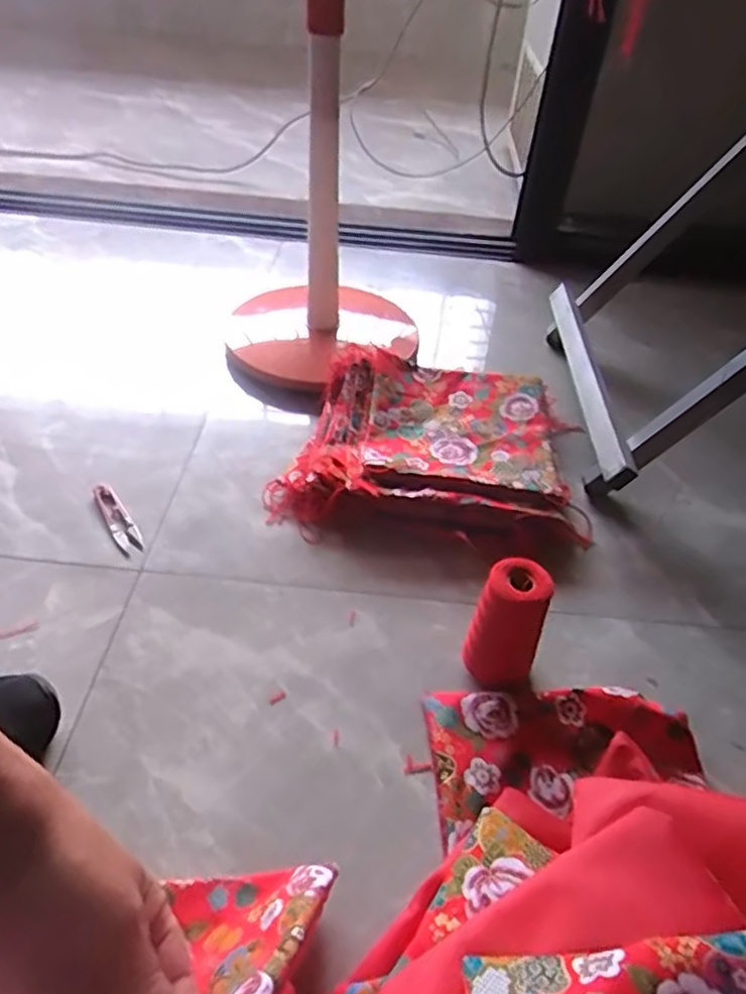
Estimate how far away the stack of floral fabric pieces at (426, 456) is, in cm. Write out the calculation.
Opposite edges: (262, 498), (588, 516)
Actual size ≈ 38.0 cm
Size in pixels = √((588 − 262)² + (516 − 498)²) = 326 px
Focal length ≈ 670 px
Depth = focal length × actual size / size in pixels = 670 × 38.0 / 326 = 78.1 cm
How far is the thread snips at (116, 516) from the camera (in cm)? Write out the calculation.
Opposite edges: (101, 483), (139, 551)
Actual size ≈ 8.1 cm
Size in pixels = √((139 − 101)² + (551 − 483)²) = 78 px
Depth = focal length × actual size / size in pixels = 670 × 8.1 / 78 = 69.6 cm
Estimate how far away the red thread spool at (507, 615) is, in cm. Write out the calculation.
Opposite edges: (527, 558), (489, 689)
Actual size ≈ 11.4 cm
Size in pixels = √((527 − 489)² + (689 − 558)²) = 136 px
Depth = focal length × actual size / size in pixels = 670 × 11.4 / 136 = 56.2 cm
